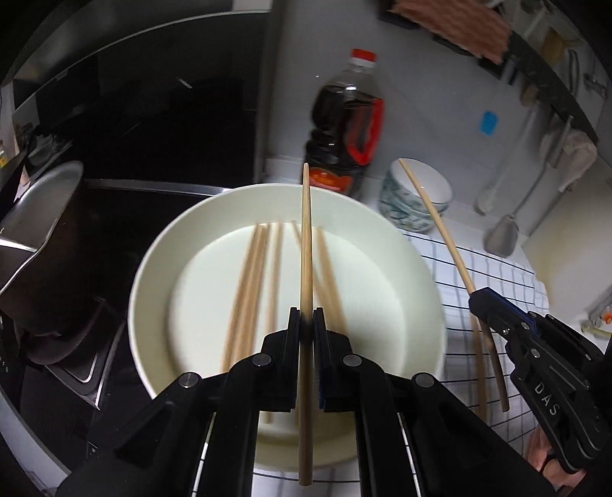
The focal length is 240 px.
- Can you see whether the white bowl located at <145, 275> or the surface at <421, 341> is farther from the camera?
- the surface at <421, 341>
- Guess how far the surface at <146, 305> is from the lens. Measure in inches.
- about 6.7 in
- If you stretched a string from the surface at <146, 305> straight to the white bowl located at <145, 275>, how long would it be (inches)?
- about 1.0 in
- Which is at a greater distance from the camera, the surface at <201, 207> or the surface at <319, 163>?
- the surface at <319, 163>
